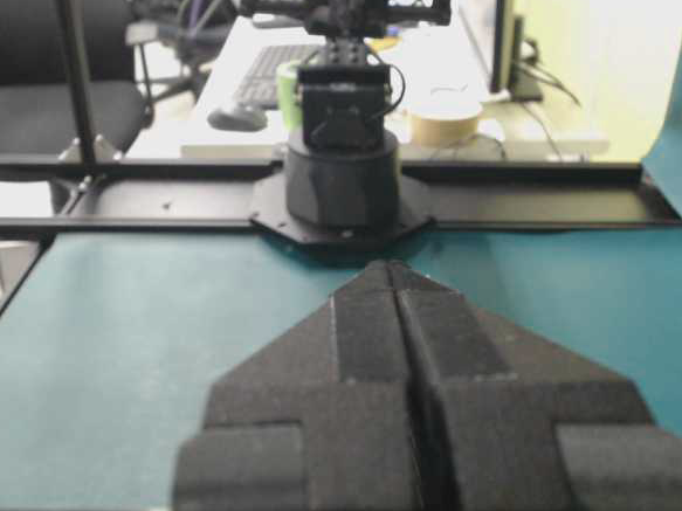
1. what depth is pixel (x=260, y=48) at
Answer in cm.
From the viewpoint of this photo, pixel (x=260, y=48) is 150.5 centimeters away.
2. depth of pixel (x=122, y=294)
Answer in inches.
The estimated depth of pixel (x=122, y=294) from the camera is 27.9 inches.
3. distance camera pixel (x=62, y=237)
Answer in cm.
The z-distance from the camera to pixel (x=62, y=237) is 80.6 centimeters.
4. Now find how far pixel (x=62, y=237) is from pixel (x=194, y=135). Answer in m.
As the crow flies, pixel (x=194, y=135) to pixel (x=62, y=237) is 0.332 meters.
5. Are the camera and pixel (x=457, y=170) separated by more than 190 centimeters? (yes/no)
No
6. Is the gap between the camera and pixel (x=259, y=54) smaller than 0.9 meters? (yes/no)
No
